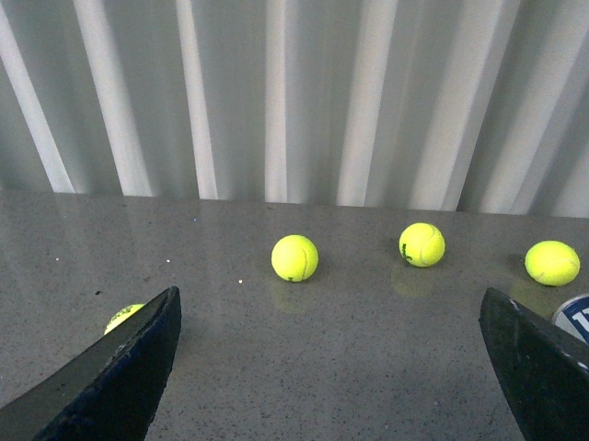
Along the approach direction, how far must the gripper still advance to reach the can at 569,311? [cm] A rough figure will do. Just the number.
19
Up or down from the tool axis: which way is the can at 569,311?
down
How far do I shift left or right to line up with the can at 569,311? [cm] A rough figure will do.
27 right
